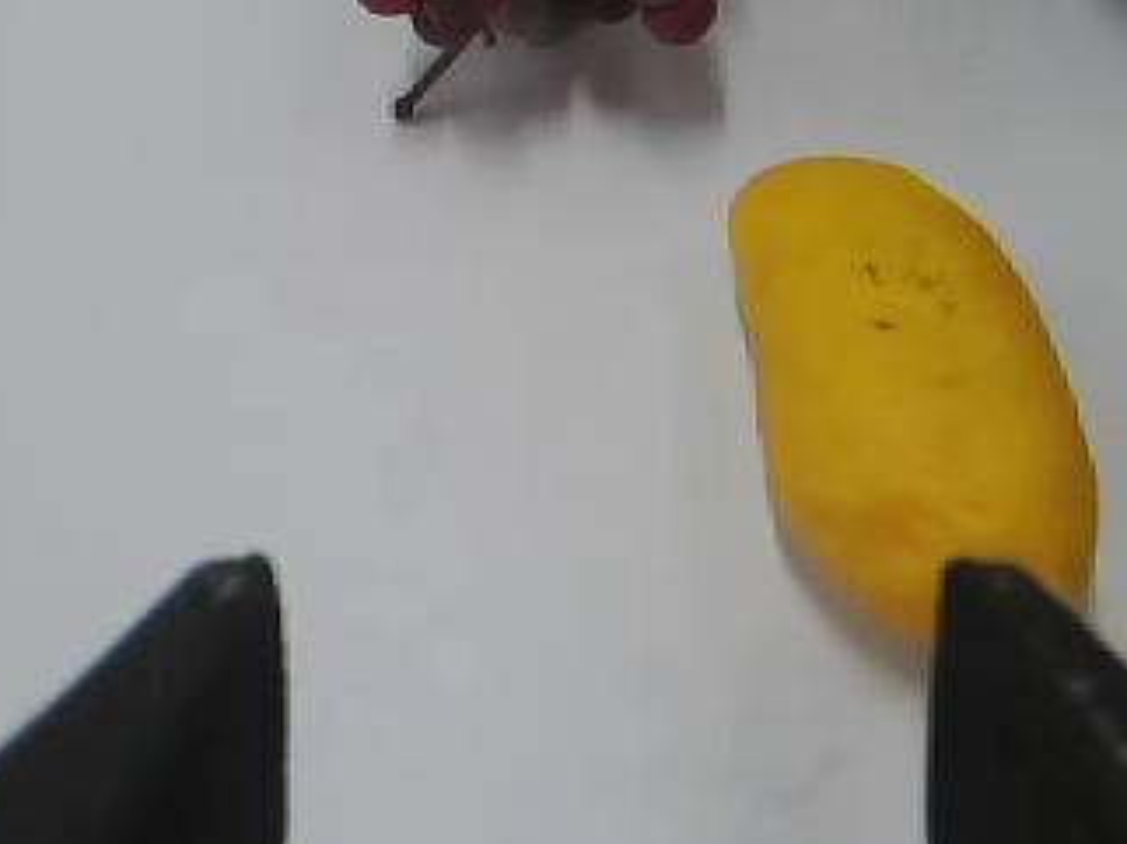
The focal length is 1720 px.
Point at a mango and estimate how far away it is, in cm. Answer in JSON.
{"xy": [908, 379], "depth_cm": 32.3}
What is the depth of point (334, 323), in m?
0.39
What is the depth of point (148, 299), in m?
0.39
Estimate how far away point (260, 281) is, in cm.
39.7
